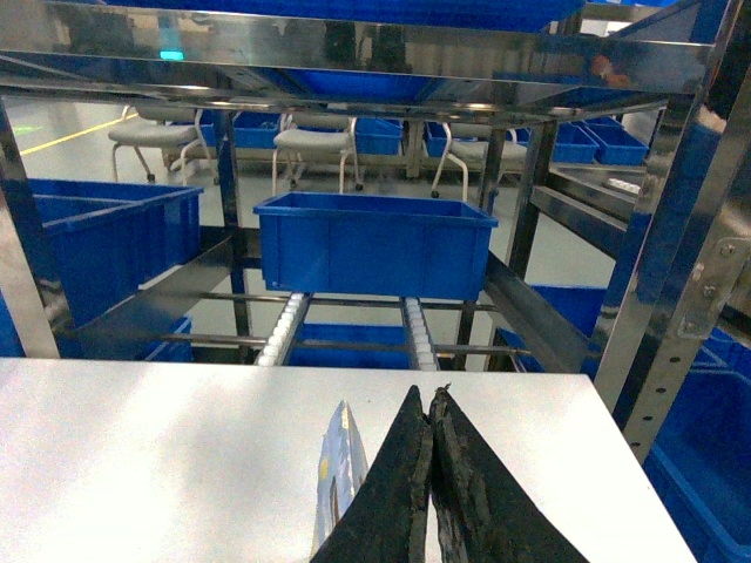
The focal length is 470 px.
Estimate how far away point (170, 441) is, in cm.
42.8
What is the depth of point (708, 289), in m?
0.515
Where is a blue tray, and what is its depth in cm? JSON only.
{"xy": [431, 251], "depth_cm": 92.0}
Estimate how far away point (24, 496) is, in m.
0.376
